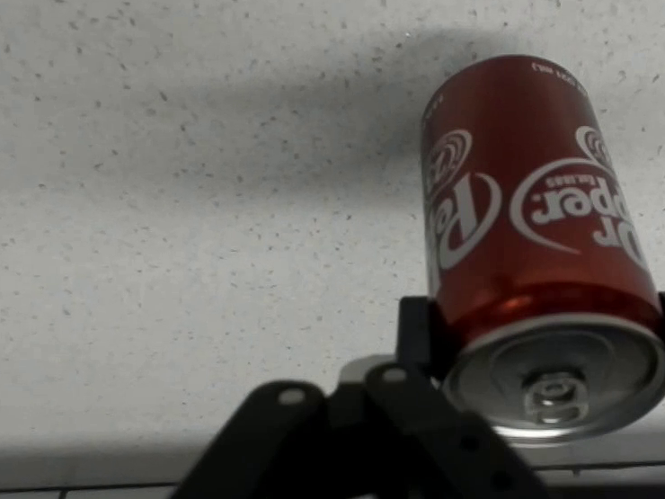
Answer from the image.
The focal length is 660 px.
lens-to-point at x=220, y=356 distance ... 16 inches
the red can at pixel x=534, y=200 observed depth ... 6 inches
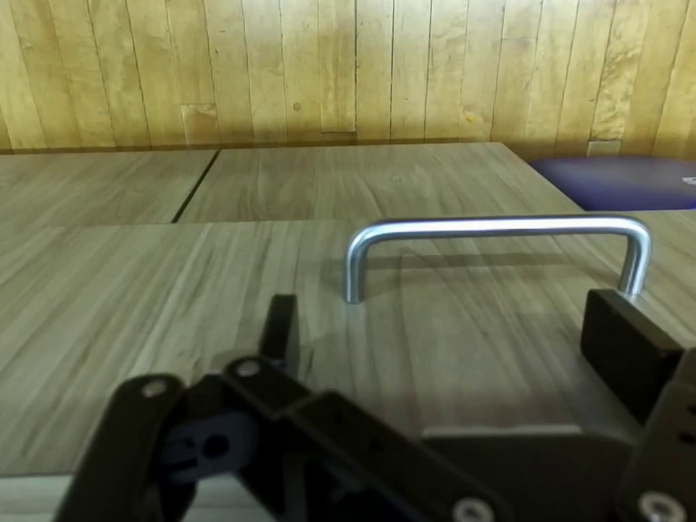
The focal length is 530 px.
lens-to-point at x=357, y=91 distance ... 34 inches
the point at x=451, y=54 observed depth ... 33 inches
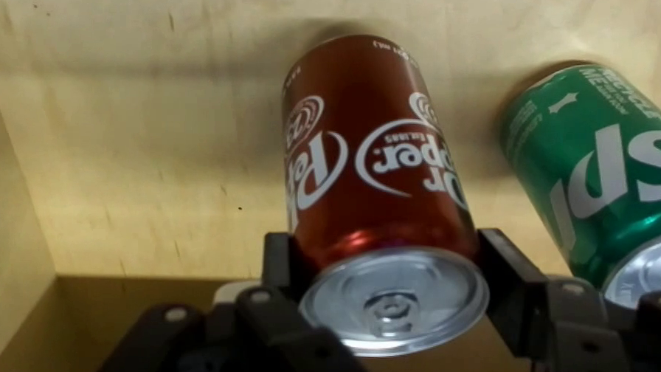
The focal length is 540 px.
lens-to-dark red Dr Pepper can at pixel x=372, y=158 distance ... 6 inches
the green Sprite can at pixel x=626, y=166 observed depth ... 7 inches
